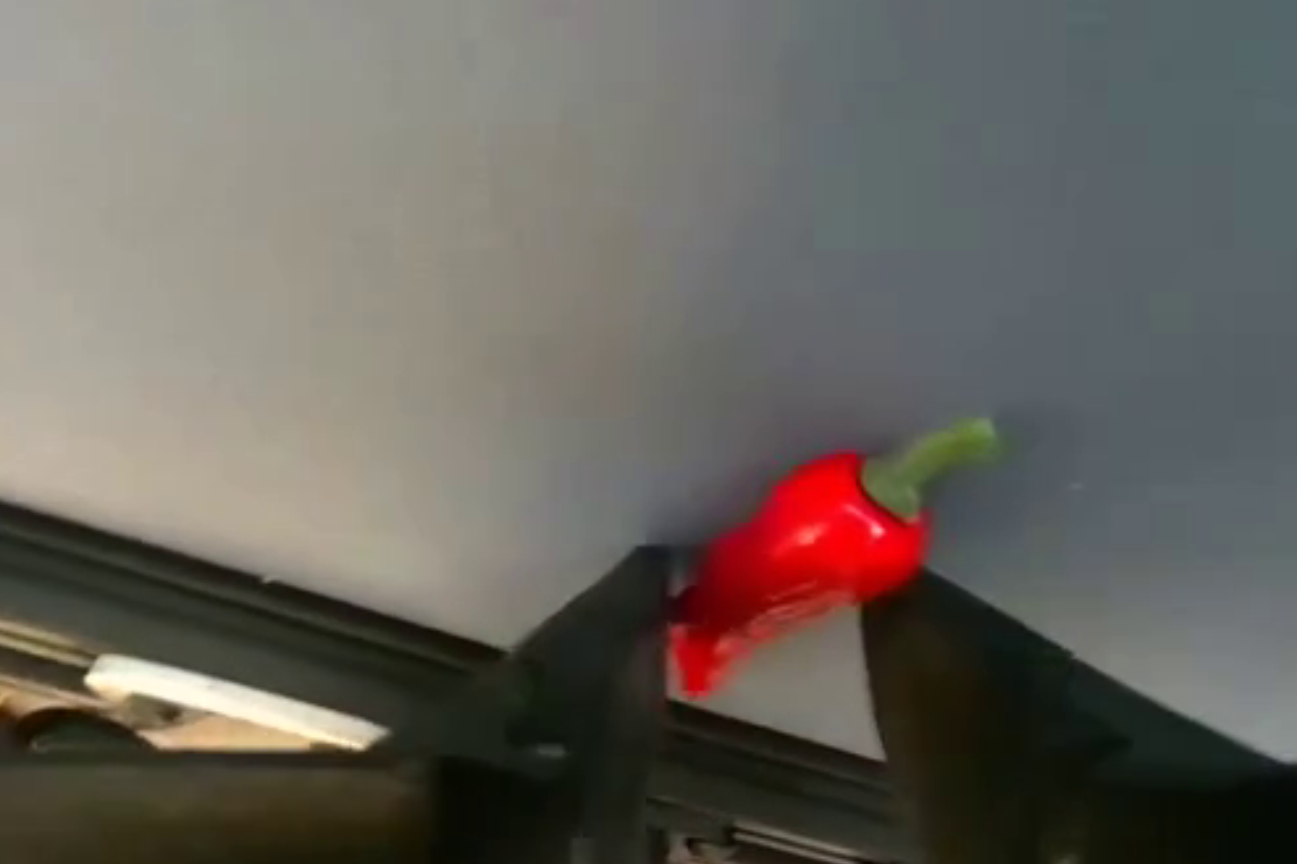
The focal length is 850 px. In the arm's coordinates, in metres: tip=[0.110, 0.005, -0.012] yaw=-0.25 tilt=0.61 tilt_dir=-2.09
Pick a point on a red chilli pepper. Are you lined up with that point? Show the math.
Red chilli pepper: pixel (807, 547)
Going straight down, the gripper lands at: (774, 584)
Gap right in the image ~ 0.003 m
Gap up in the image ~ 0.015 m
Image right, in the arm's axes = (cos(yaw), sin(yaw)) = (cos(-0.25), sin(-0.25)) = (0.969, -0.247)
Image up, in the arm's axes = (-sin(yaw), cos(yaw)) = (0.247, 0.969)
Move = gap right * image right + gap up * image up = 0.003 * (0.969, -0.247) + 0.015 * (0.247, 0.969) = (0.007, 0.014) m
Goal = tip + move = (0.110, 0.005) + (0.007, 0.014) = (0.117, 0.019) m
Length of the move = sqrt(0.007**2 + 0.014**2) = 0.016 m
Lined up (within 0.02 m)? 0.016 < 0.02, so yes
